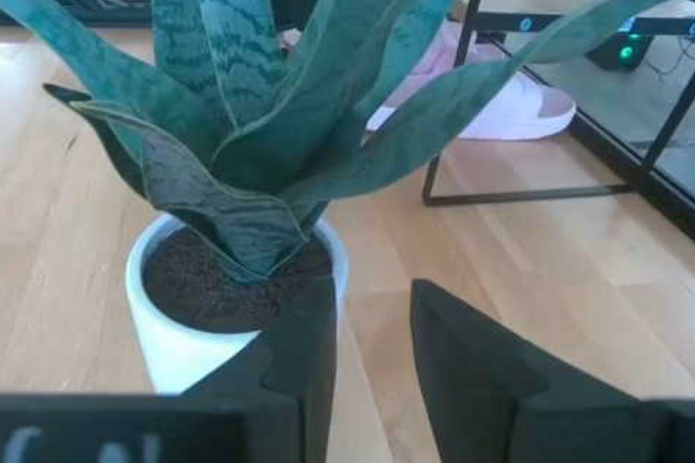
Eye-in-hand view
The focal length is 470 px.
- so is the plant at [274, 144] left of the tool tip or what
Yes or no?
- Yes
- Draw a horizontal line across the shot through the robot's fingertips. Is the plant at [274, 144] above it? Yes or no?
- Yes
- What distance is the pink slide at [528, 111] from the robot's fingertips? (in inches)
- 16.2 inches
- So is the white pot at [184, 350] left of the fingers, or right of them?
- Left
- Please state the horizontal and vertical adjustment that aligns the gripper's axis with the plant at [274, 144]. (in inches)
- 1.0 inches to the left, 1.2 inches up
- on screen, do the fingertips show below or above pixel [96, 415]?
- Above
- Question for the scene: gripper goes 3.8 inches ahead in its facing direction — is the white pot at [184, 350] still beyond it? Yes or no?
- No
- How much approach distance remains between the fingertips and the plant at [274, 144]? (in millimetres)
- 45 millimetres
